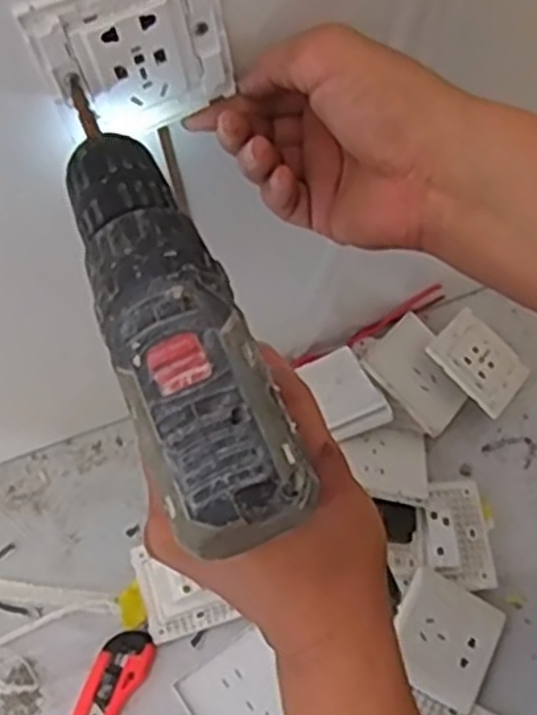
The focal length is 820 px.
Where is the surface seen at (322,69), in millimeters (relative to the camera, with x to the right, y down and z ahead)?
(21, -115, 331)

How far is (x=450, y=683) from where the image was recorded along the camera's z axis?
62.2 centimetres

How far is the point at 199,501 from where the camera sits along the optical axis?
251 mm

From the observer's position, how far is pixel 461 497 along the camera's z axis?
0.68 m

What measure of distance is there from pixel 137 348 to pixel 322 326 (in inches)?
18.32

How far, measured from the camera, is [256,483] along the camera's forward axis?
0.822 ft

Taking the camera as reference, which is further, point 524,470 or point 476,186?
point 524,470

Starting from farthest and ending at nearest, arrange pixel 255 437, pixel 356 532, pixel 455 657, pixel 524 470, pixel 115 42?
pixel 524 470 → pixel 455 657 → pixel 115 42 → pixel 356 532 → pixel 255 437

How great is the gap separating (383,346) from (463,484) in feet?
0.44

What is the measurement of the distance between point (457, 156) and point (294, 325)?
0.40 m

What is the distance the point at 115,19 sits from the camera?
1.105 feet

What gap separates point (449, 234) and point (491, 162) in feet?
0.10

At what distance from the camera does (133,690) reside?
0.64 m

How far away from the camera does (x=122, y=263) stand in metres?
0.29

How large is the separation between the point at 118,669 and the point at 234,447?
454mm

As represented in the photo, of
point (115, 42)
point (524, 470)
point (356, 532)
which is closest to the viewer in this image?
point (356, 532)

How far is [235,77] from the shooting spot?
1.292 ft

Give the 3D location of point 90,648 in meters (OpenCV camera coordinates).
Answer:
(-0.145, 0.237, 0.655)

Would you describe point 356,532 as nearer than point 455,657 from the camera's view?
Yes

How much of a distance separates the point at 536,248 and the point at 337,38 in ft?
0.38

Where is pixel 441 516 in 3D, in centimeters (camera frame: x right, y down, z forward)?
(13.8, 12.8, 65.8)

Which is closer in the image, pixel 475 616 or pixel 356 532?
pixel 356 532

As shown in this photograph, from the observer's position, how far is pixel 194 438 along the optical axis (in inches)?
10.11
